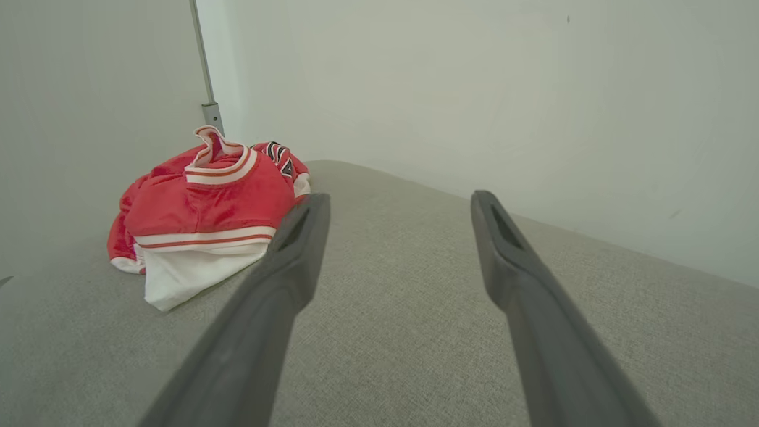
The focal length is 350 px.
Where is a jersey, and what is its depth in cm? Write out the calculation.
Pixel: (202, 203)
Edge pixels: (140, 273), (278, 143)
Size in the image = √((278 − 140)² + (273 − 143)²) = 190 px
True size ≈ 20.4 cm
Distance from the camera = focal length × true size / size in the image = 350 × 20.4 / 190 = 37.6 cm
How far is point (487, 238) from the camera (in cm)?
9.2
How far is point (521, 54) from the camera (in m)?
0.55
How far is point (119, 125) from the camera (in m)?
0.92
